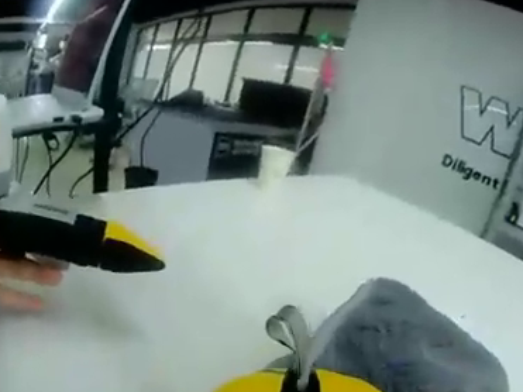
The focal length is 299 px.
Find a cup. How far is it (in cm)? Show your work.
Location: (275, 162)
Edge pixels: (273, 183), (279, 146)
Span in pixels = sqrt((279 - 273)^2 + (183 - 146)^2) = 37 px
True span: about 7.8 cm
Distance from the camera = focal length * true span / span in pixels = 299 * 7.8 / 37 = 63.0 cm
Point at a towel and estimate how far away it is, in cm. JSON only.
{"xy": [422, 363], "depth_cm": 16.9}
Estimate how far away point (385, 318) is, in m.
0.20
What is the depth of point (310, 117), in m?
2.60
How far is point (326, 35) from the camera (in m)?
3.09
